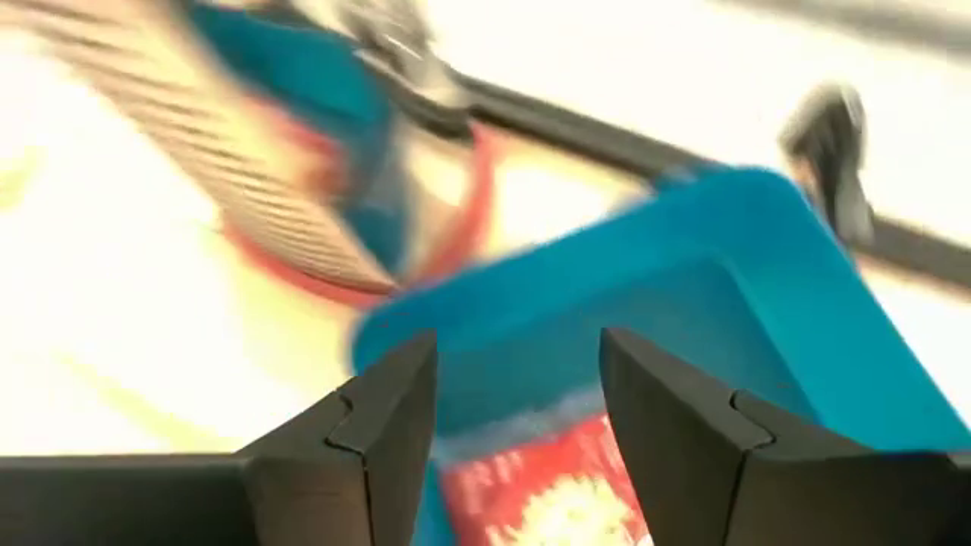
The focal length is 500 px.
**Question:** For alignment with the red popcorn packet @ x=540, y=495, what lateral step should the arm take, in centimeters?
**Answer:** right by 1.1 centimetres

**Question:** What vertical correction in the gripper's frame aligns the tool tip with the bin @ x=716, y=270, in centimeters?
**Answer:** down by 3.1 centimetres

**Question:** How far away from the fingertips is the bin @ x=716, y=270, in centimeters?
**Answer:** 17.3 centimetres

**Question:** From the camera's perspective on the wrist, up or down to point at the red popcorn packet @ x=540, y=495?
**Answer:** down

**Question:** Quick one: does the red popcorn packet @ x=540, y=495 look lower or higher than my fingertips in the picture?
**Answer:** lower

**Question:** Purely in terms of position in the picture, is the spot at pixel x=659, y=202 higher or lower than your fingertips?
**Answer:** higher

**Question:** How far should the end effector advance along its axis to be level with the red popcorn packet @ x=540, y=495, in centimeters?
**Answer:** 5.4 centimetres

